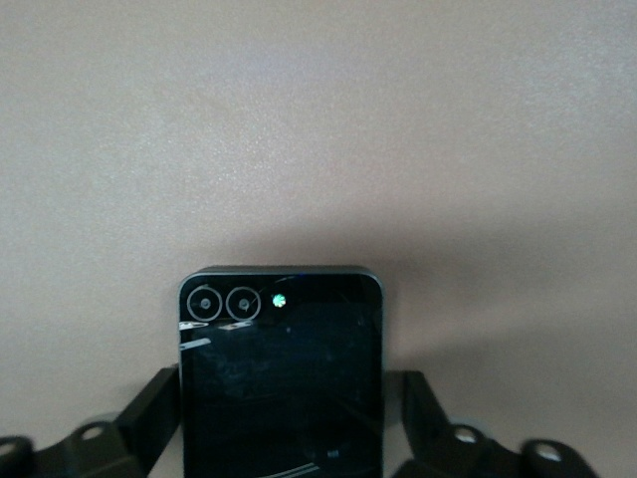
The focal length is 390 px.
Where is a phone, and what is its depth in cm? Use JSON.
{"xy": [282, 343], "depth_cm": 13.0}
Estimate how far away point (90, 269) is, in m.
0.146
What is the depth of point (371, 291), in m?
0.131
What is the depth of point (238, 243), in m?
0.145
